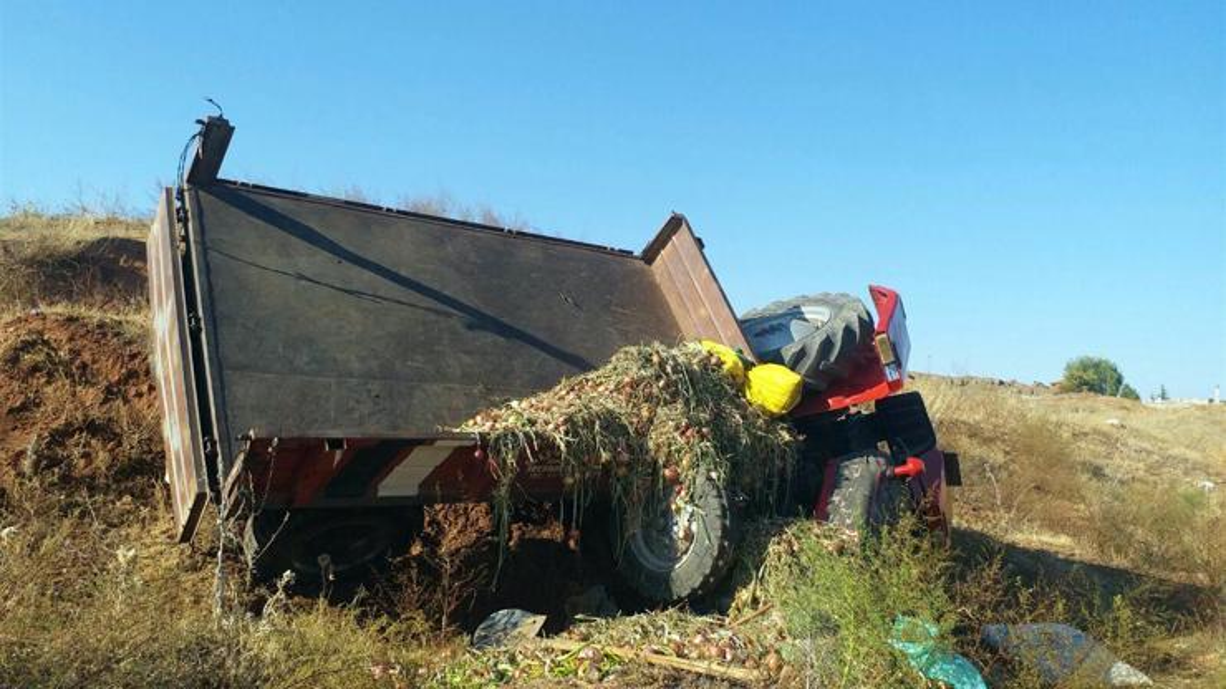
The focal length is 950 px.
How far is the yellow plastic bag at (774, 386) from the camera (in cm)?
553.5
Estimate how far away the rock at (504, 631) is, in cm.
470.7
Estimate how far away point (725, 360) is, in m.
5.68
